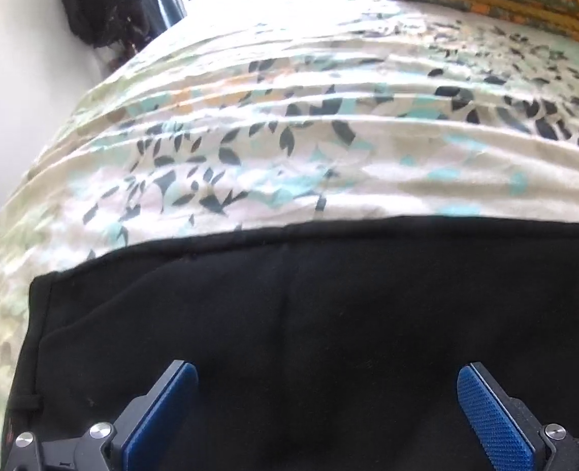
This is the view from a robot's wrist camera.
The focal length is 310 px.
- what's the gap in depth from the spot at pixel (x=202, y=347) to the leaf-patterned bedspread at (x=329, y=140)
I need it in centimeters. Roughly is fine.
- 9 centimetres.
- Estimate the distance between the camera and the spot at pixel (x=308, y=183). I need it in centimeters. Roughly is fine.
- 21 centimetres.
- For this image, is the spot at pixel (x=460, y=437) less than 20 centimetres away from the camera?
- Yes.
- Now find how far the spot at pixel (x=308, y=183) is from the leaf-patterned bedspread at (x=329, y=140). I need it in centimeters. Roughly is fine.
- 5 centimetres.
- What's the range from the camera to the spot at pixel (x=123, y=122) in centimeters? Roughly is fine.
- 37 centimetres.
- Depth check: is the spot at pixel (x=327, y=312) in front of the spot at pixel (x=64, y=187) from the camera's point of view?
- Yes.
